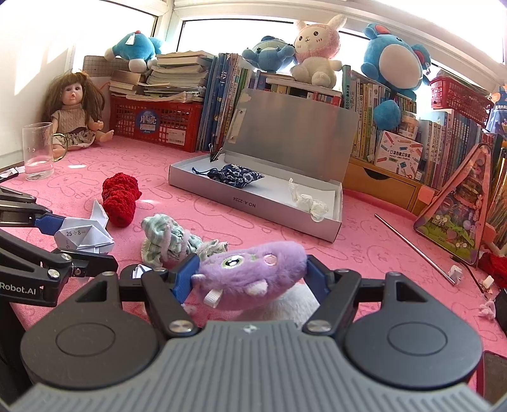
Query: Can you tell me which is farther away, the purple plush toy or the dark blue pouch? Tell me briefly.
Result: The dark blue pouch.
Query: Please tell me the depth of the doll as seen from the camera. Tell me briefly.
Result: I'd say 18.8 in.
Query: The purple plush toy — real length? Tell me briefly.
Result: About 2.4 in.
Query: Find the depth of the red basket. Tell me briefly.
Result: Close to 25.8 in.
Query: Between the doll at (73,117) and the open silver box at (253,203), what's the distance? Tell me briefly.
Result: The distance is about 21.8 in.
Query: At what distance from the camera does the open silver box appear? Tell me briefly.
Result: 13.8 in, roughly.
